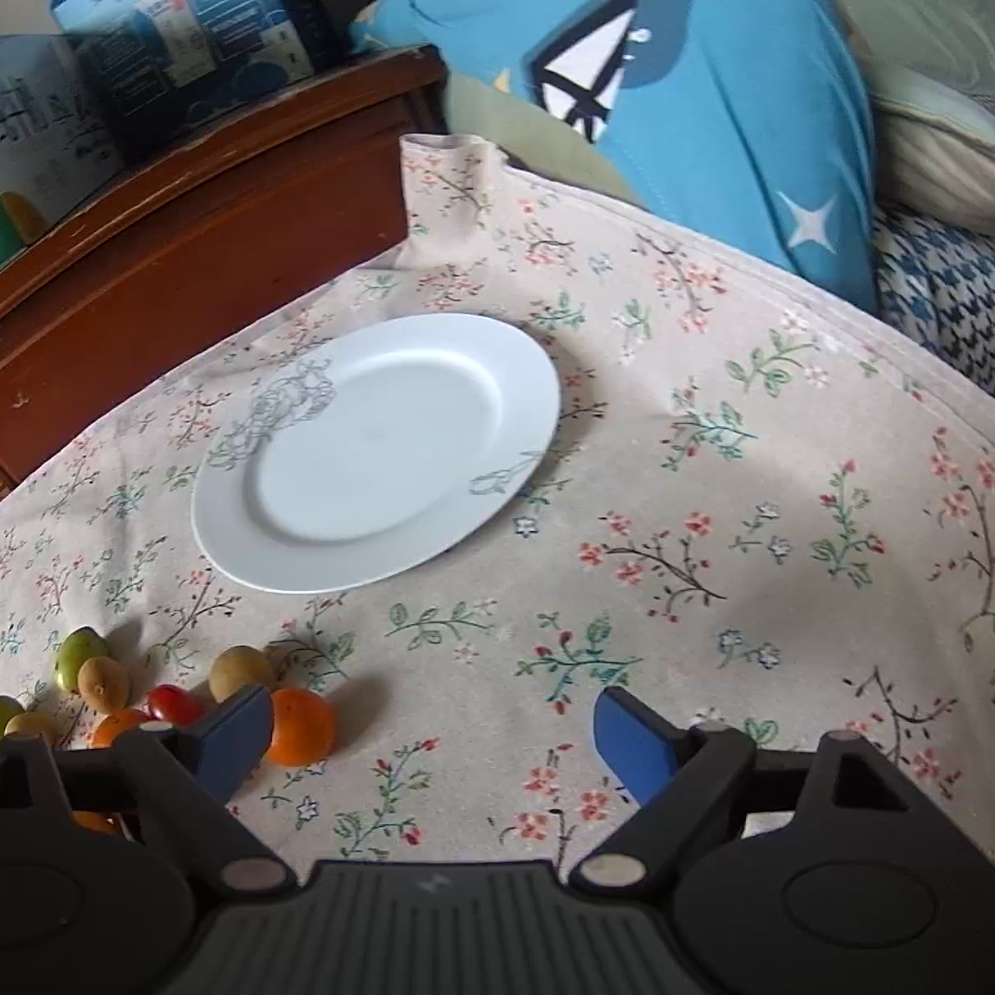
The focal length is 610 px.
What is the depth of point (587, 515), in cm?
25.1
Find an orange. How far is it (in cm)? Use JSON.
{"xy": [299, 726], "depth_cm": 21.0}
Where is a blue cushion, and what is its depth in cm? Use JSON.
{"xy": [728, 124], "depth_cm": 15.4}
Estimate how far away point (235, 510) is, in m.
0.32
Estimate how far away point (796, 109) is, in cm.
13.6
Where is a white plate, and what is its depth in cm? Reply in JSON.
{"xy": [375, 452], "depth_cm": 31.6}
